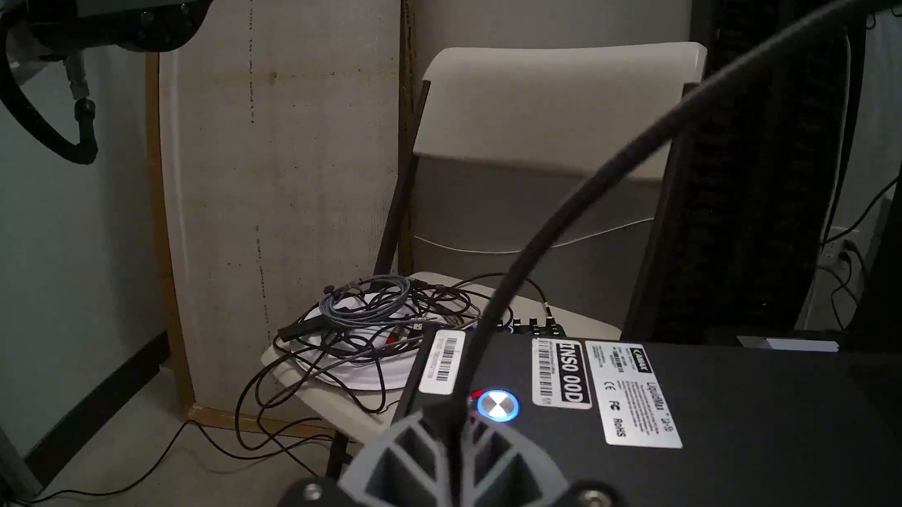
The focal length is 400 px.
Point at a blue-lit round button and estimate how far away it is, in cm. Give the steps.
Pixel: (498, 403)
Opposite edges: (479, 395), (517, 414)
Apparent span = √((517 − 479)² + (414 − 395)²) = 42 px
True span ≈ 1.8 cm
Depth = focal length × true span ÷ apparent span = 400 × 1.8 ÷ 42 = 17.1 cm
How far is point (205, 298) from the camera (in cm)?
97.6
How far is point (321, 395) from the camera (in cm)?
50.2
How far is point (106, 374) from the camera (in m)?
1.03
